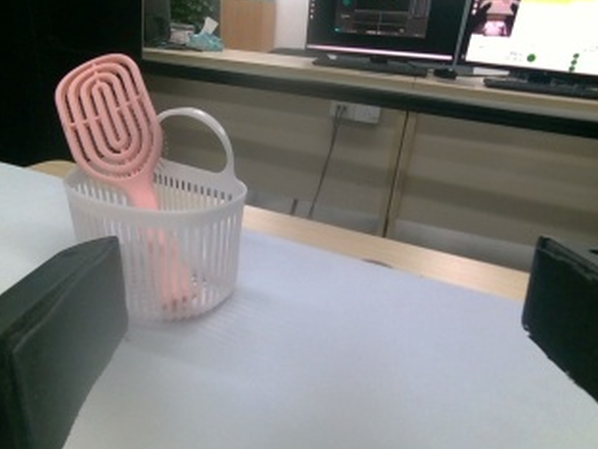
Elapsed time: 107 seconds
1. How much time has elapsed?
107 seconds
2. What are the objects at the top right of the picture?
They are computer monitors that are switched on.
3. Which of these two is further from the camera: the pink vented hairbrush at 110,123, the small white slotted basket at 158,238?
The pink vented hairbrush.
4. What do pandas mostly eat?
Bamboo
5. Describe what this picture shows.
A pink hairbrush stands in a white slotted basket on a white table between two dark gripper fingers, with computer monitors on a desk behind.
